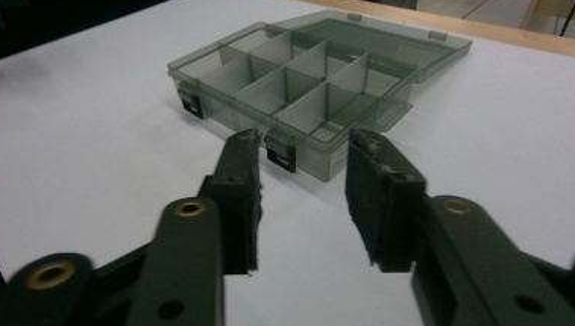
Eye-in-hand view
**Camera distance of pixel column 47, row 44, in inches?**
approx. 19.1 inches

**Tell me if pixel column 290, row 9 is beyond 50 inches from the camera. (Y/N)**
N

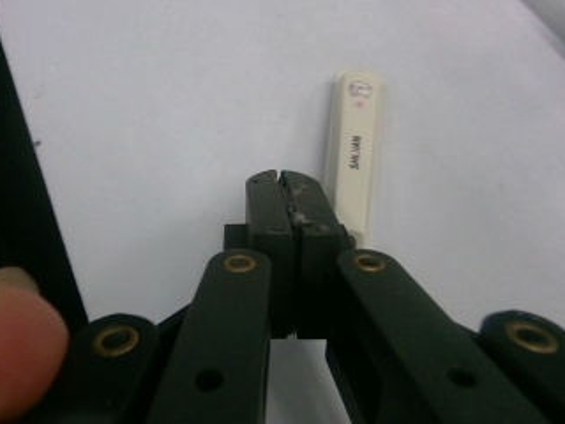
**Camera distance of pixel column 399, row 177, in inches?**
approx. 4.7 inches

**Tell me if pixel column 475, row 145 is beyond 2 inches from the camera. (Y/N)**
Y

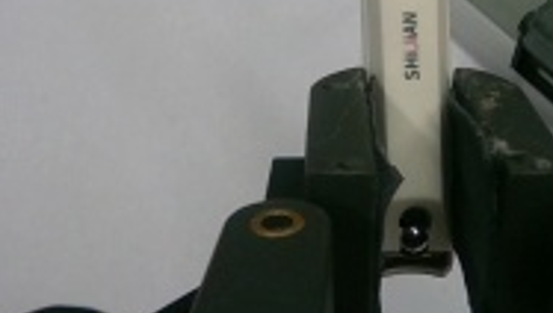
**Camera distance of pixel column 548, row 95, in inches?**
approx. 6.9 inches

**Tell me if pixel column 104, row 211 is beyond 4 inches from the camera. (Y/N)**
Y

